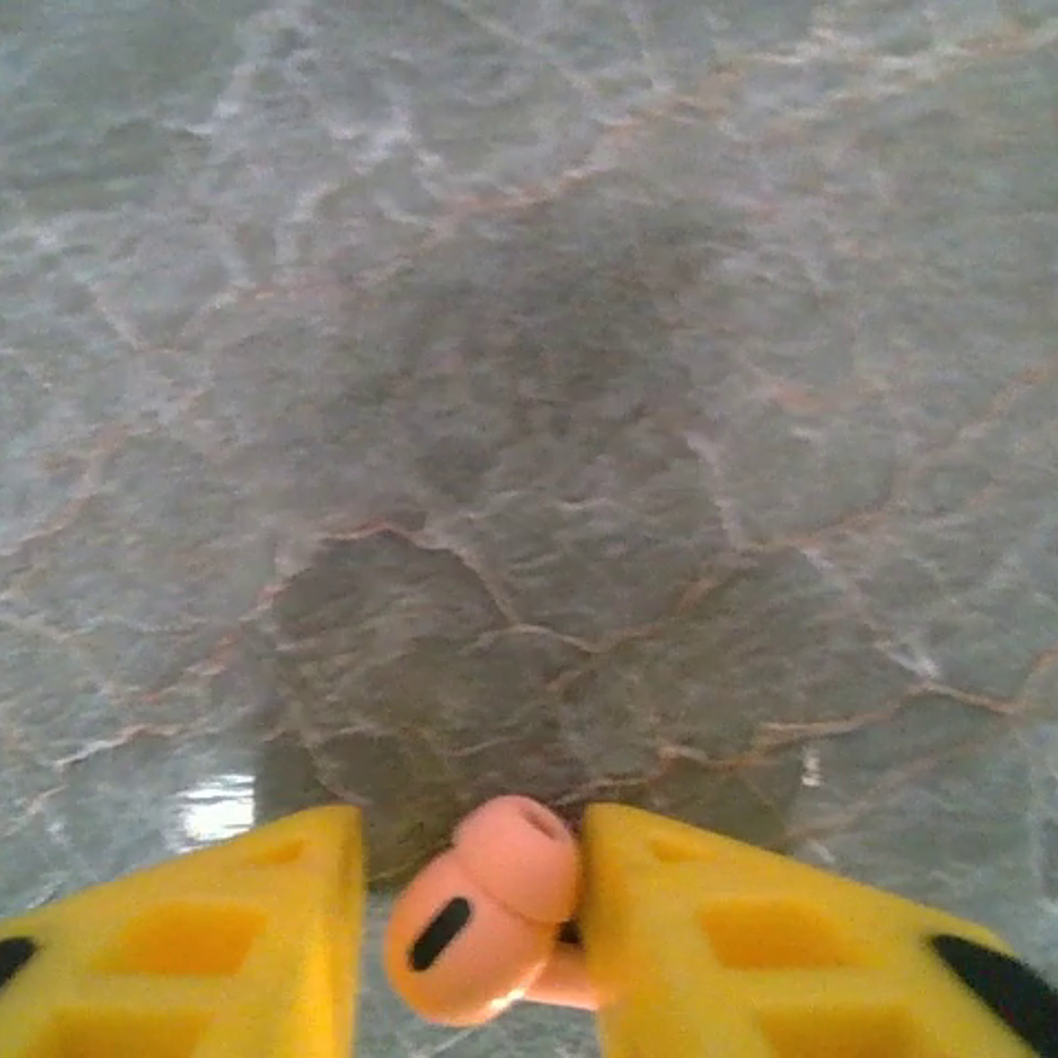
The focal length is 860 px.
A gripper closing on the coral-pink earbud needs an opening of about 19 millimetres.
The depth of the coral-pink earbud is 83 millimetres.
